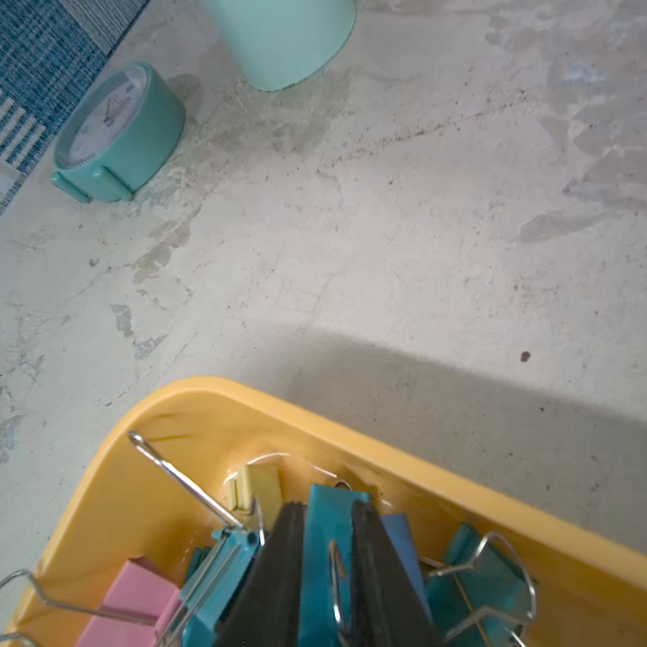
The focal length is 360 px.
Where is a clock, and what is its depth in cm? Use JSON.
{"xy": [119, 135], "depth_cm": 30.2}
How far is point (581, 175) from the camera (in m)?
0.171
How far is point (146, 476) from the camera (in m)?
0.149
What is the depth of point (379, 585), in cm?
6.8
